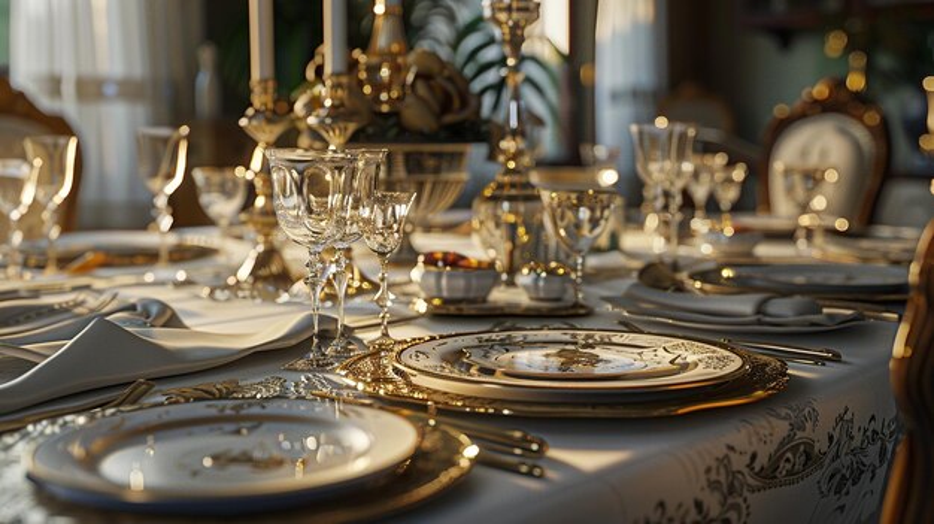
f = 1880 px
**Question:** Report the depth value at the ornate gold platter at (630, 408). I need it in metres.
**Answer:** 1.369

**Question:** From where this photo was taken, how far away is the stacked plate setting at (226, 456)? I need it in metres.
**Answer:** 1.235

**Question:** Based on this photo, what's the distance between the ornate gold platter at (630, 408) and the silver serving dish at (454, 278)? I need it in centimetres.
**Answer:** 55.0

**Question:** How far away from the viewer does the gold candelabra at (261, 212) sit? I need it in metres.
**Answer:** 2.103

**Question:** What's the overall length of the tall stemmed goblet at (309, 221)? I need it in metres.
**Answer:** 0.177

